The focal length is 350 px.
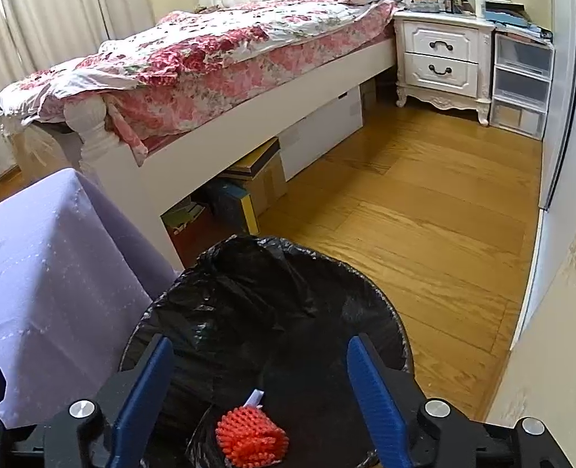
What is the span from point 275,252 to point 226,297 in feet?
0.240

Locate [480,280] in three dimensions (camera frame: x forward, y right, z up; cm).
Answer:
(86.2, 54.2, -12.1)

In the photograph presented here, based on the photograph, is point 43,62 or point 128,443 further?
point 43,62

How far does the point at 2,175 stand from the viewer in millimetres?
2133

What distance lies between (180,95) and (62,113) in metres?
0.295

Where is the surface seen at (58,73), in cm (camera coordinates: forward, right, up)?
(123.3, -104.3, 77.2)

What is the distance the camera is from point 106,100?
617 millimetres

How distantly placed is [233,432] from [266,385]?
7.4cm

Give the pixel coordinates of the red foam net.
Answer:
[252, 440]

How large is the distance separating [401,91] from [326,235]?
116.0cm

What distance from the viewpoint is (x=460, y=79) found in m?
1.479

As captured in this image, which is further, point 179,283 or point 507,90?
point 507,90

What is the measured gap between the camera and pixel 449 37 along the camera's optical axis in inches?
54.54

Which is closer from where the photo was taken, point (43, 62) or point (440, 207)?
point (440, 207)

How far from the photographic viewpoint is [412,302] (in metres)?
0.850

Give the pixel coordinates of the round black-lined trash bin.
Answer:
(383,331)

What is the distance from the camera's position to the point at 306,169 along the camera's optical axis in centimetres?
139.9

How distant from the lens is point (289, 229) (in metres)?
1.134

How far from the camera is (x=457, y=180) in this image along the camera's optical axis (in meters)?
1.224
